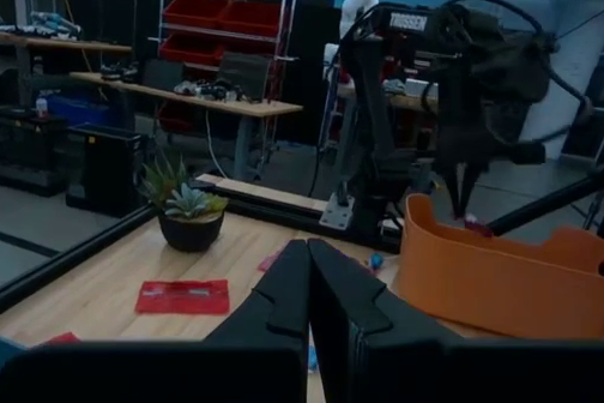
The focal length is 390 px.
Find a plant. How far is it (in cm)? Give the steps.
Location: (189, 203)
Opposite edges: (172, 199), (209, 205)
Apparent span = sqrt((209 - 172)**2 + (205 - 199)**2) = 37 px
Physical span ~ 5.3 cm
Distance from the camera = focal length * physical span / apparent span = 390 * 5.3 / 37 = 55.9 cm
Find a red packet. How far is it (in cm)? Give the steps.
Location: (165, 296)
Opposite edges: (139, 296), (228, 296)
Apparent span = 228 - 139 = 89 px
Physical span ~ 10.9 cm
Distance from the camera = focal length * physical span / apparent span = 390 * 10.9 / 89 = 47.8 cm
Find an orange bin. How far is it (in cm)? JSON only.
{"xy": [512, 288], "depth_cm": 46.6}
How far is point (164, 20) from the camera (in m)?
3.469
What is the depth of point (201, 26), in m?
3.479
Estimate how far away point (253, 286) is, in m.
0.534
